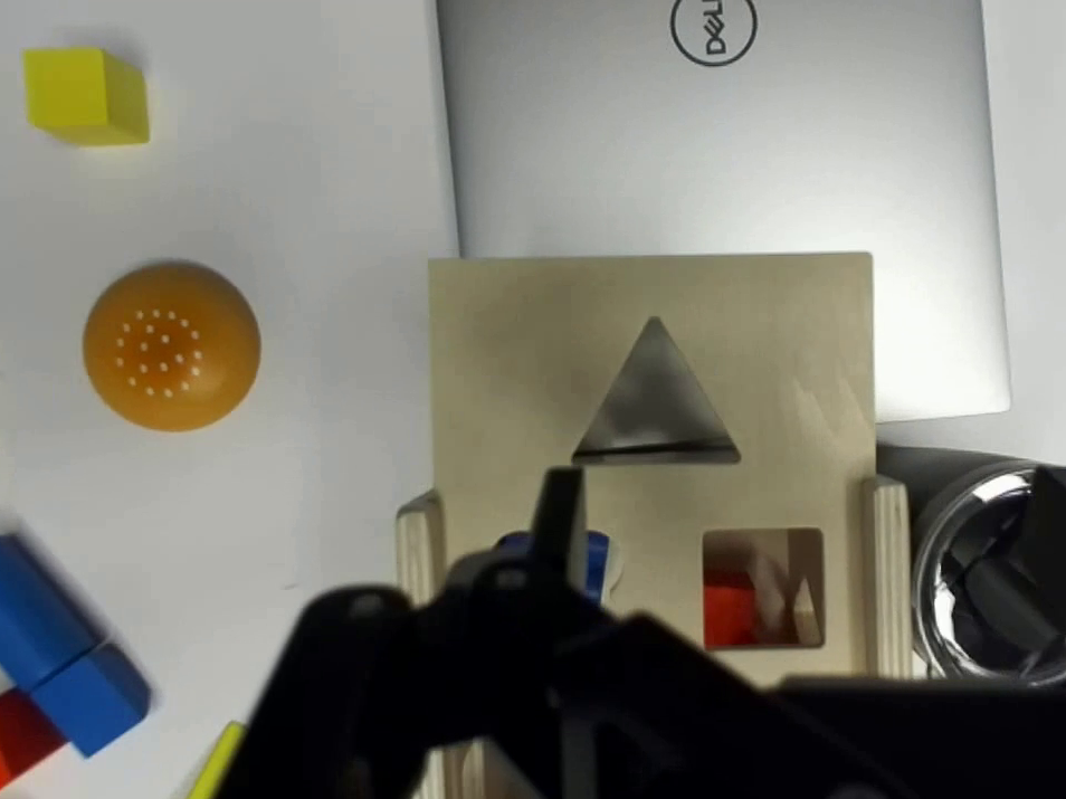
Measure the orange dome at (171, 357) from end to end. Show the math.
Actual span ~ 6.8 cm
Opposite edges: (171, 263), (171, 430)
Span in pixels = 430 - 263 = 167 px
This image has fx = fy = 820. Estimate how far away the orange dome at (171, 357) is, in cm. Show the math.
Distance from the camera = focal length * actual span / span in pixels = 820 * 6.8 / 167 = 33.4 cm
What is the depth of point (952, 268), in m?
0.344
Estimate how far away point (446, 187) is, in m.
0.346
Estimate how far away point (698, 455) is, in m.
0.223
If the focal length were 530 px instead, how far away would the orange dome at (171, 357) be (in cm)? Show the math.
Distance from the camera = focal length * actual span / span in pixels = 530 * 6.8 / 167 = 21.6 cm
